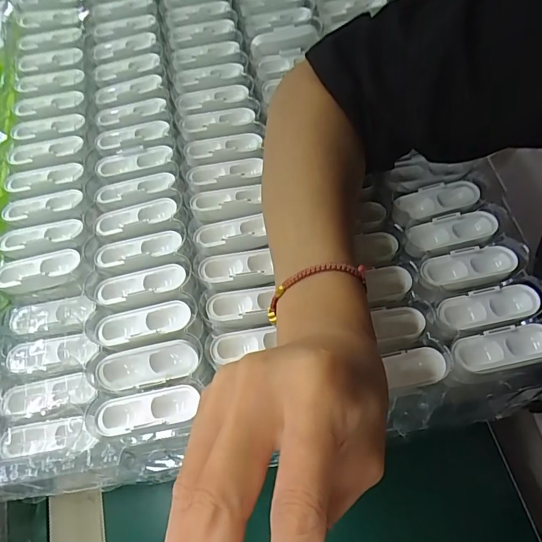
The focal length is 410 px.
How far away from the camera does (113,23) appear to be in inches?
18.57

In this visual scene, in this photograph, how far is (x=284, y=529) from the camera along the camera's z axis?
0.367ft

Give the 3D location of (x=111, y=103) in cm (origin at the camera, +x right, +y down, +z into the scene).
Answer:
(-14.8, -14.9, 41.2)

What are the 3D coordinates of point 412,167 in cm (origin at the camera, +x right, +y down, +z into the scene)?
(11.3, -7.8, 35.2)

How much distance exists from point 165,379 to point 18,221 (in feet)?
0.611

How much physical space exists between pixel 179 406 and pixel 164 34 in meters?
0.376

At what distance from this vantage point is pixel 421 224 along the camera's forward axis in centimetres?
32.0

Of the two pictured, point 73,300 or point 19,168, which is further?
point 19,168

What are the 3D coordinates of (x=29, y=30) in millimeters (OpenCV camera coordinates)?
(-249, -239, 469)

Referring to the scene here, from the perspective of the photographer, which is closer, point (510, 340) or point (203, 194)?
point (510, 340)

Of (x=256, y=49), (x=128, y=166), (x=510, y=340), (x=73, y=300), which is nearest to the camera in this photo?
(x=510, y=340)

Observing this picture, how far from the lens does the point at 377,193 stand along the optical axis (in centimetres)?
33.8

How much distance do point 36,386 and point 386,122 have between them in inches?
11.60

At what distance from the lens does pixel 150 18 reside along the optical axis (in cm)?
46.1

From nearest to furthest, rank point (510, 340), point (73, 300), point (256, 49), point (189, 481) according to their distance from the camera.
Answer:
point (189, 481) → point (510, 340) → point (73, 300) → point (256, 49)

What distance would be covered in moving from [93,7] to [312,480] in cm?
54.4

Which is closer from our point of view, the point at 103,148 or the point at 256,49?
the point at 103,148

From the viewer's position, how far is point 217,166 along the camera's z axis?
359mm

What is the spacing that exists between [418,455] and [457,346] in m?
0.084

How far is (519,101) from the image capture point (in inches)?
9.61

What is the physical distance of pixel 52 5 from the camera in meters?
0.491

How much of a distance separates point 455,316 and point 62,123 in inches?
14.69

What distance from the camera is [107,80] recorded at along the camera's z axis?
1.412 feet
